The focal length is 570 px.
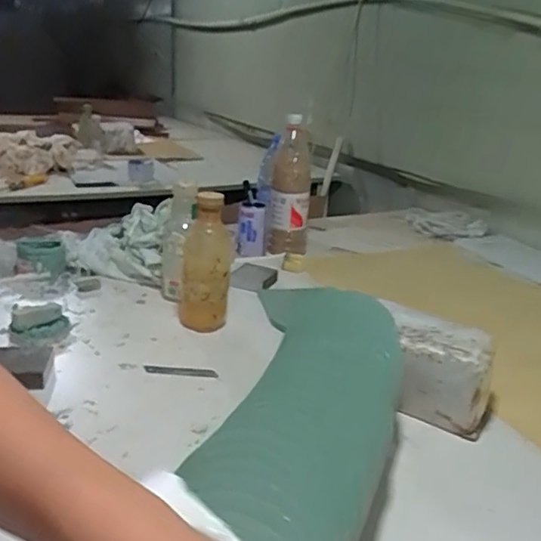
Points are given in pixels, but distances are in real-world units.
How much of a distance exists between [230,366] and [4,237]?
73.8 centimetres

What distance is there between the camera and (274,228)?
131.3 centimetres

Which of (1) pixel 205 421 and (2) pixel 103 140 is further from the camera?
(2) pixel 103 140

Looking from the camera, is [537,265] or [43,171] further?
[43,171]

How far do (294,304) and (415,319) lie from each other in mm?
259

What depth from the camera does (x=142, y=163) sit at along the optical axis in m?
1.990

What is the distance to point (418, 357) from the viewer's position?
2.278 feet

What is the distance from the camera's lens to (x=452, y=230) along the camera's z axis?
1.537 metres

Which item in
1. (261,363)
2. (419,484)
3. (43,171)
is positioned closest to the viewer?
(419,484)

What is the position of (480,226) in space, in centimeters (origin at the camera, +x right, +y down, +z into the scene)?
(55.1, -11.6, 149.6)

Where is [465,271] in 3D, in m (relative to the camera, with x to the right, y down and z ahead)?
(0.421, 0.002, 1.237)

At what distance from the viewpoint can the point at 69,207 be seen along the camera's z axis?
1.747 metres

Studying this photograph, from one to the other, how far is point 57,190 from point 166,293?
1.012m

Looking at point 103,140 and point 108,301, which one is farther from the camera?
point 103,140

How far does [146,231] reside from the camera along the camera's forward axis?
3.636ft

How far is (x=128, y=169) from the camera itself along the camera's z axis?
1985mm

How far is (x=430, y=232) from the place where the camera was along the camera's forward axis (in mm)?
1559

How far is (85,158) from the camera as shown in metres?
2.008

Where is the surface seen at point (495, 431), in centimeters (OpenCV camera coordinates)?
(27.9, 19.9, 70.9)

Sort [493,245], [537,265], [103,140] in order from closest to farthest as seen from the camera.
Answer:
[537,265] → [493,245] → [103,140]

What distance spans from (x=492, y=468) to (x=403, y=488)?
0.114 m

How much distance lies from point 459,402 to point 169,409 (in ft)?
1.135

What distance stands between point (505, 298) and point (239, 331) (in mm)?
604
